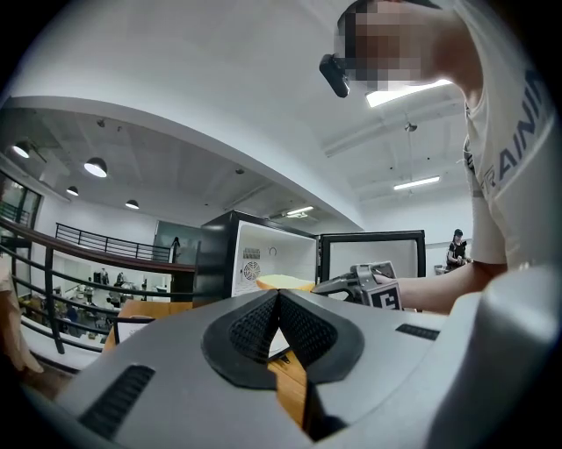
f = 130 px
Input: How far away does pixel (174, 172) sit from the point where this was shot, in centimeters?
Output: 286.7 centimeters
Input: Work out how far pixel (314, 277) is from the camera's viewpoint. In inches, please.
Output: 21.0 inches
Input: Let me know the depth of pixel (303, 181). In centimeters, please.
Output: 201.6 centimeters
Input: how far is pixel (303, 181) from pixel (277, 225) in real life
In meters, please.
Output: 1.792 meters
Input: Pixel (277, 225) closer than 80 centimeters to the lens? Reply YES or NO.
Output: YES
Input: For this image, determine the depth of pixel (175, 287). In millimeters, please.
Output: 2922 millimeters
